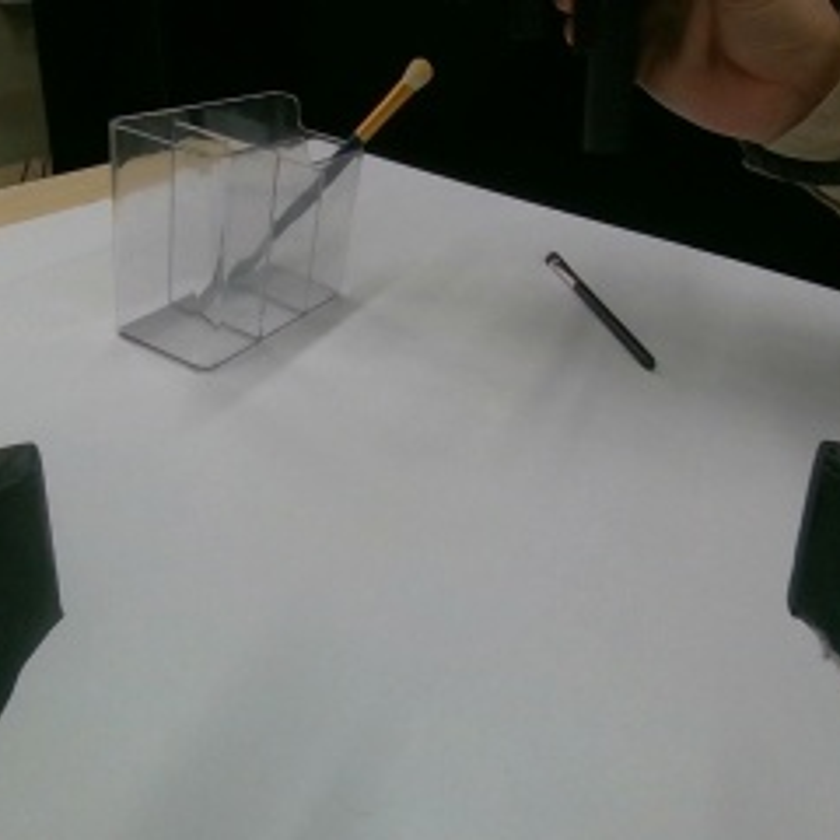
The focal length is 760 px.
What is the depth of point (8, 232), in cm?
45.2
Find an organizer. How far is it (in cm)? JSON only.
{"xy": [225, 229], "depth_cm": 32.3}
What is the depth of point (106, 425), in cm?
31.2
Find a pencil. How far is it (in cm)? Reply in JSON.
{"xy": [600, 313], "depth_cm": 47.0}
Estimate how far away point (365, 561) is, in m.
0.268
